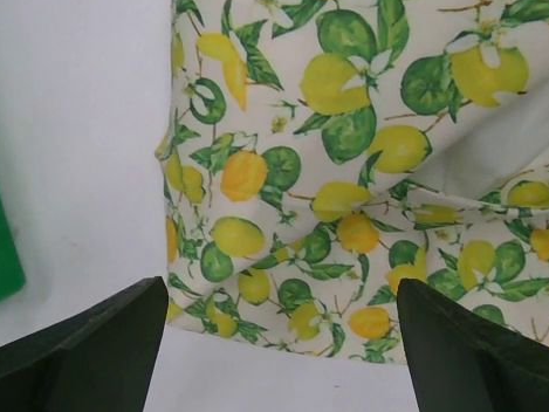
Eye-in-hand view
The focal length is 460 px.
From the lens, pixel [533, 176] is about 20 cm away.
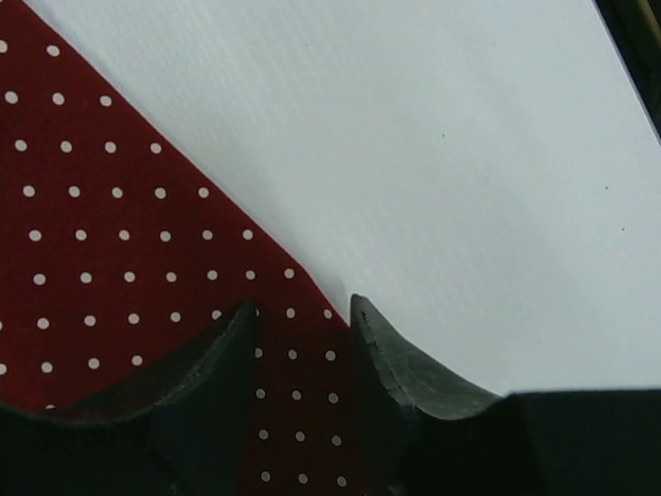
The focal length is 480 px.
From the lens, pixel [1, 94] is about 13 cm away.
